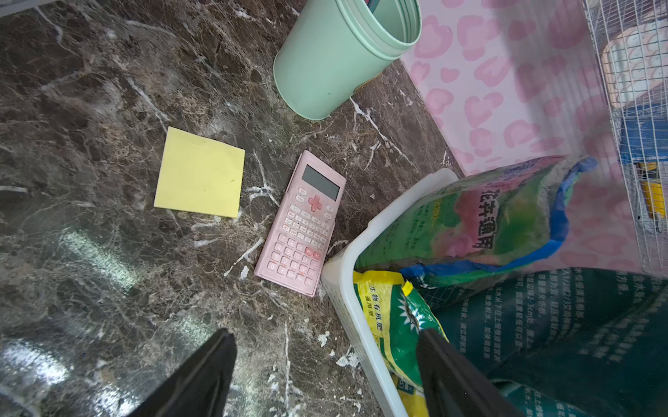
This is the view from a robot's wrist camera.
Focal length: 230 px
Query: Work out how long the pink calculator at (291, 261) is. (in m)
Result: 0.159
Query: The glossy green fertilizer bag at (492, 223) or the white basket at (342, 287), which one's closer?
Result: glossy green fertilizer bag
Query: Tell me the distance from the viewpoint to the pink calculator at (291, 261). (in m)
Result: 0.276
